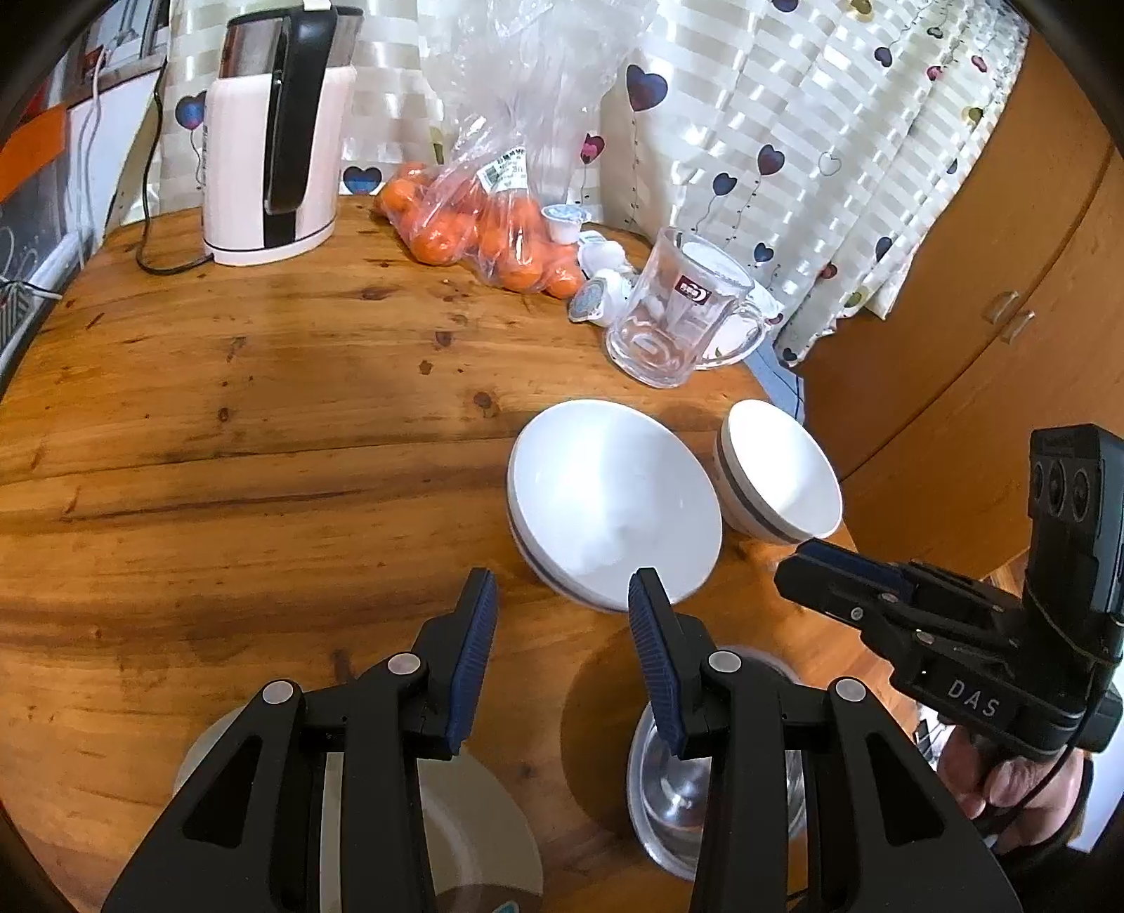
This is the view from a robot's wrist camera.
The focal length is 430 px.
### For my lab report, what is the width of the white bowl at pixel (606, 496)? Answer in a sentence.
The width of the white bowl at pixel (606, 496) is 10.9 centimeters.

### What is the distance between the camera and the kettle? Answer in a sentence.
Relative to the camera, the kettle sits at a depth of 18.6 centimeters.

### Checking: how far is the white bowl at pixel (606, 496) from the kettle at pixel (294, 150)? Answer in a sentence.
Measured point to point, the white bowl at pixel (606, 496) and the kettle at pixel (294, 150) are 30.3 centimeters apart.

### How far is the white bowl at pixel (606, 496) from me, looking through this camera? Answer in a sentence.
Looking through the camera, the white bowl at pixel (606, 496) is about 21.6 centimeters away.

